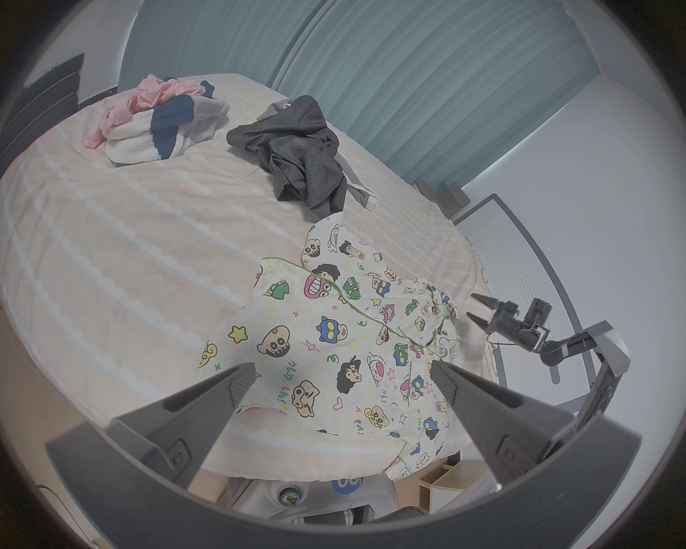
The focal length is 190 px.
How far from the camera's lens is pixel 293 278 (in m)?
0.307

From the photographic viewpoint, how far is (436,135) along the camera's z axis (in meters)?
1.129

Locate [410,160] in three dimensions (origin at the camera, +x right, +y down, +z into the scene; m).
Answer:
(0.570, -0.949, 1.340)

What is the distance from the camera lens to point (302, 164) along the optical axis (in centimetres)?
34.8

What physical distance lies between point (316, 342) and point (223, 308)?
0.143 meters

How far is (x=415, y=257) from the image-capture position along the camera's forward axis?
63.5 cm

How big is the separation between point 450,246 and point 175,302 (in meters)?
1.008

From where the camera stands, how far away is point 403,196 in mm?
953

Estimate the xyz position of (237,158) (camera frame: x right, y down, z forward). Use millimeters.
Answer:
(-251, -278, 363)

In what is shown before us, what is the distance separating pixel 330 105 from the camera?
1.010 m

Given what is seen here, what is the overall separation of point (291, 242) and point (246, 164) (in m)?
0.241

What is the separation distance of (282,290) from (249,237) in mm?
110

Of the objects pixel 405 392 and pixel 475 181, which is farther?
pixel 475 181

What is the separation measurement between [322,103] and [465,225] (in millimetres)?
1404

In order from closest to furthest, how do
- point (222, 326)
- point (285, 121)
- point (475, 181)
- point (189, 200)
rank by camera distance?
1. point (222, 326)
2. point (189, 200)
3. point (285, 121)
4. point (475, 181)

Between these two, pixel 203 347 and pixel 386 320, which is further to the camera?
pixel 386 320

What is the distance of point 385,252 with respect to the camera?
0.527 m

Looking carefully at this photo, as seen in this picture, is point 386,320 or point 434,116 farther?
point 434,116

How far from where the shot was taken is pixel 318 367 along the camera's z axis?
0.818 feet

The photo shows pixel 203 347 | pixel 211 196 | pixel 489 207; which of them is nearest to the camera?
pixel 203 347

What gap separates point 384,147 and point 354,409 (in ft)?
5.267

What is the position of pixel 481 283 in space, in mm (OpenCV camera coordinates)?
(624, 40, 712)

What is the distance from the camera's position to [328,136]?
51.6cm
